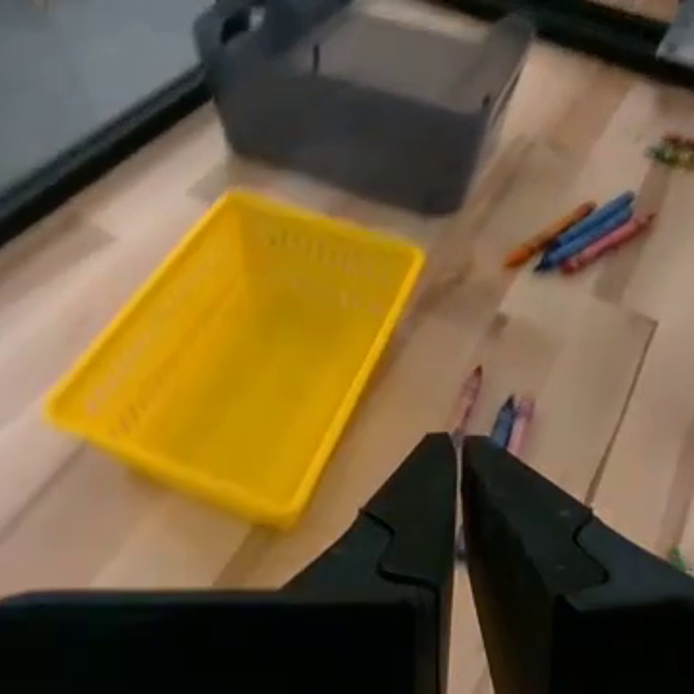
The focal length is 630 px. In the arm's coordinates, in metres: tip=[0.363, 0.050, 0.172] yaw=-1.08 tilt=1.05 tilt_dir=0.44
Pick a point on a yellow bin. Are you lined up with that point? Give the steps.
Yellow bin: pixel (214, 384)
Going straight down, the gripper lands at: (390, 688)
Offset right in the picture ~ -0.092 m
Offset up in the picture ~ 0.137 m
Picture right, in the arm's axes = (cos(yaw), sin(yaw)) = (cos(-1.08), sin(-1.08)) = (0.471, -0.882)
Picture up, in the arm's axes = (-sin(yaw), cos(yaw)) = (0.882, 0.471)
Move = offset right * picture right + offset up * picture up = -0.092 * (0.471, -0.882) + 0.137 * (0.882, 0.471) = (0.078, 0.146) m
Target = tip + move = (0.363, 0.050) + (0.078, 0.146) = (0.441, 0.196) m
Distance to move = sqrt(0.078**2 + 0.146**2) = 0.166 m
Lined up (within 0.02 m)? 0.166 >= 0.02, so no
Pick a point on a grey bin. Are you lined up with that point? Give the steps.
Grey bin: pixel (361, 97)
Going straight down, the gripper lands at: (390, 688)
Offset right in the picture ~ -0.028 m
Offset up in the picture ~ 0.286 m
Picture right, in the arm's axes = (cos(yaw), sin(yaw)) = (cos(-1.08), sin(-1.08)) = (0.471, -0.882)
Picture up, in the arm's axes = (-sin(yaw), cos(yaw)) = (0.882, 0.471)
Move = offset right * picture right + offset up * picture up = -0.028 * (0.471, -0.882) + 0.286 * (0.882, 0.471) = (0.239, 0.159) m
Target = tip + move = (0.363, 0.050) + (0.239, 0.159) = (0.602, 0.209) m
Distance to move = sqrt(0.239**2 + 0.159**2) = 0.287 m
Lined up (within 0.02 m)? 0.287 >= 0.02, so no
